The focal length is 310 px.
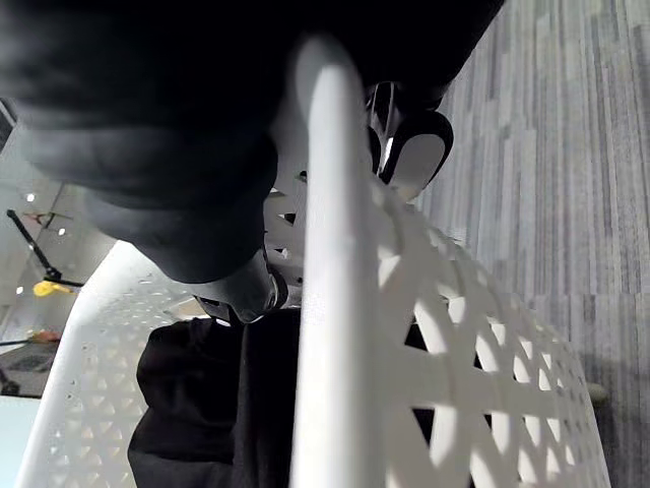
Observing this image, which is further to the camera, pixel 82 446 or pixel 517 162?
pixel 517 162

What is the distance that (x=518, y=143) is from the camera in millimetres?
762

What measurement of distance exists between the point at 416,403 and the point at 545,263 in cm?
74.9

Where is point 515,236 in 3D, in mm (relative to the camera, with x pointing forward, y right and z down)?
(712, 465, -43)

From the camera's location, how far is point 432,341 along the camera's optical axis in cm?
6.2

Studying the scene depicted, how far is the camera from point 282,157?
70 mm

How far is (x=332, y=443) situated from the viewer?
0.04m

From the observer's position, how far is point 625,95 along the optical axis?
58.5cm

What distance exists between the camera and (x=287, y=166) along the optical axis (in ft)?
0.24

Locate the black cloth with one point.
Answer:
(219, 407)

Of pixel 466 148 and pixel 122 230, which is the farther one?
pixel 466 148

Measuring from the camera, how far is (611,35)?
0.63m

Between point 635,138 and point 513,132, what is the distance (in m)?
0.26

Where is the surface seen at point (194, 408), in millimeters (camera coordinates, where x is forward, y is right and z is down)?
(159, -63, 80)

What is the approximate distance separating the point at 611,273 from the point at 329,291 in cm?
71.6

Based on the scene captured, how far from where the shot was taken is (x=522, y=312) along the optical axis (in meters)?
0.12

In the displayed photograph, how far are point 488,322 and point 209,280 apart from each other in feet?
0.25

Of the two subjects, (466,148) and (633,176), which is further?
(466,148)
